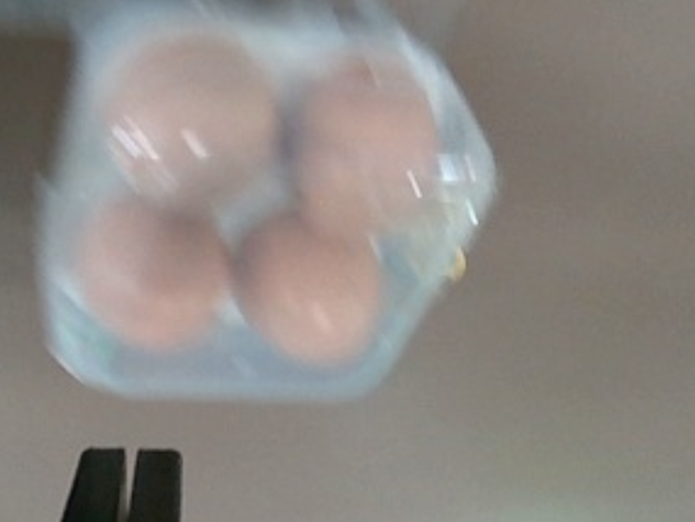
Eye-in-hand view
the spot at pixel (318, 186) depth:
0.235 m
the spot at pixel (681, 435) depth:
0.499 m
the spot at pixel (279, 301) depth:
0.253 m
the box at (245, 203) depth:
0.241 m
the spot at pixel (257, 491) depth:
0.417 m
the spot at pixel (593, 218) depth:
0.370 m
